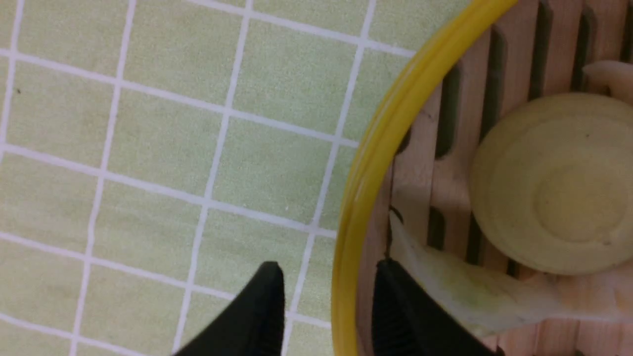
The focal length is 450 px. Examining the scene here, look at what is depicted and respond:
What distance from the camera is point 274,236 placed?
0.18 metres

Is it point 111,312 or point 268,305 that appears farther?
point 111,312

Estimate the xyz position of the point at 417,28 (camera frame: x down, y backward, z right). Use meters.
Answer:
(-0.057, -0.166, 0.037)

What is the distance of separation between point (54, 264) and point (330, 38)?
14.8cm

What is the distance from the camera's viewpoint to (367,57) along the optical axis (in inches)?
6.64

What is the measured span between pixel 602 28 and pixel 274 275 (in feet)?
0.47

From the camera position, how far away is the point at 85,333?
0.635 feet

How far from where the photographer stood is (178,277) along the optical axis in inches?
7.34

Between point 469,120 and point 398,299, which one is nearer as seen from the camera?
point 398,299

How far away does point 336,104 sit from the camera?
0.17 metres

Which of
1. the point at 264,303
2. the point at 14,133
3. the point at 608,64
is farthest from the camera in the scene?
the point at 14,133

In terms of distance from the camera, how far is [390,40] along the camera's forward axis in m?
0.17

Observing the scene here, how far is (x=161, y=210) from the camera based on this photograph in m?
0.18

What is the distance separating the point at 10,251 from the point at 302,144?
133 mm

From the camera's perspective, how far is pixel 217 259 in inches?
7.28

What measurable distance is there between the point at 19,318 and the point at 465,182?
0.20 m

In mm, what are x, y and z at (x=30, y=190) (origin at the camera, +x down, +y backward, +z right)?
(3, -185, -119)

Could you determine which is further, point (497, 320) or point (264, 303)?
point (497, 320)

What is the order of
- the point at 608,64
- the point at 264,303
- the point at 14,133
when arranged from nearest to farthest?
the point at 264,303 → the point at 608,64 → the point at 14,133

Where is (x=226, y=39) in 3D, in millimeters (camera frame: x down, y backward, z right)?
(-55, -171, -35)

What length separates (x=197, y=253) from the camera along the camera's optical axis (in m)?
0.18

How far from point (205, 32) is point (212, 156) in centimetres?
4.7

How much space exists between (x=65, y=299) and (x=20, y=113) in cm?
7.9
